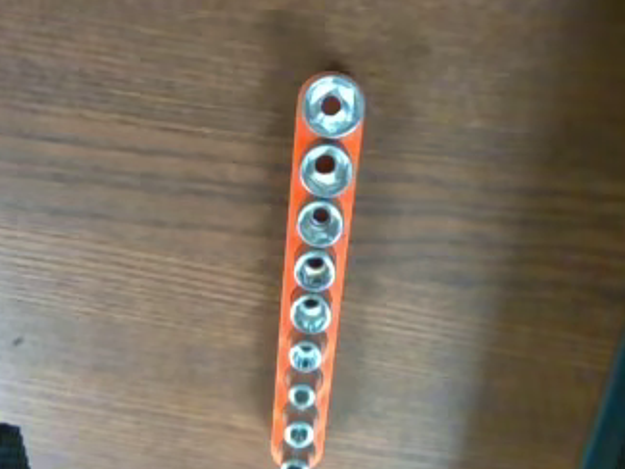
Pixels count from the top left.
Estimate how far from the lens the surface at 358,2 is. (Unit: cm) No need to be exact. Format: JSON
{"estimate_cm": 17}
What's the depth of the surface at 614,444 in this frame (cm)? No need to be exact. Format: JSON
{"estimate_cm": 19}
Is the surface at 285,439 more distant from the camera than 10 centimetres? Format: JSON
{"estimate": true}
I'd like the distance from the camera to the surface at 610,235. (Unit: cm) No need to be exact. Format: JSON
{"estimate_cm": 19}
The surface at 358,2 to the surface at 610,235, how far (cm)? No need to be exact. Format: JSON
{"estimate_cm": 10}
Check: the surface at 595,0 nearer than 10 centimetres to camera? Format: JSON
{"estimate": false}
